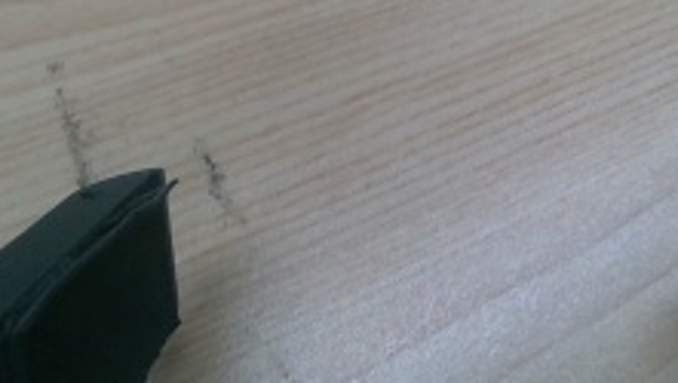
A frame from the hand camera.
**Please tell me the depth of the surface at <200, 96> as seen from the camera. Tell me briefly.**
Estimated at 12.6 centimeters.

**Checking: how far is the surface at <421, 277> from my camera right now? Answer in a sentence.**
It's roughly 10.8 centimeters from the lens.

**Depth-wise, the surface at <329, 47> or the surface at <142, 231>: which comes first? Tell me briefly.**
The surface at <142, 231>, by the look of it.

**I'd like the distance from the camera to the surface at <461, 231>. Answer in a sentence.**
It's roughly 11.1 centimeters from the lens.

